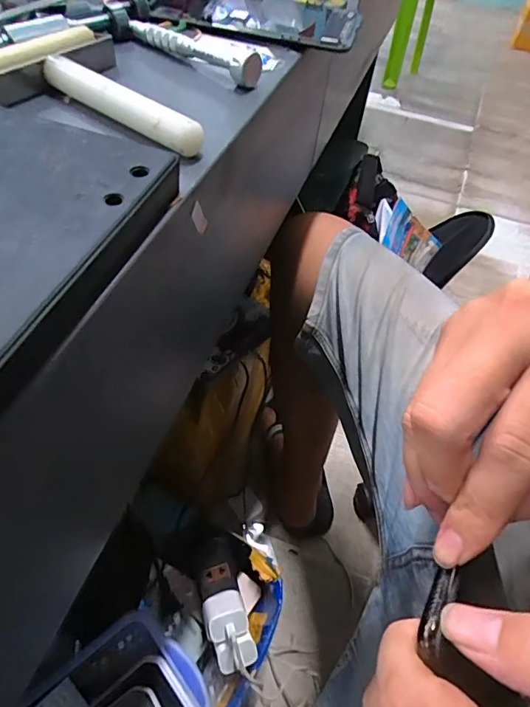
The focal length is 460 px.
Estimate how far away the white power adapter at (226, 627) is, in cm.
50.9
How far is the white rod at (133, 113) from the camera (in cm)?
22.3
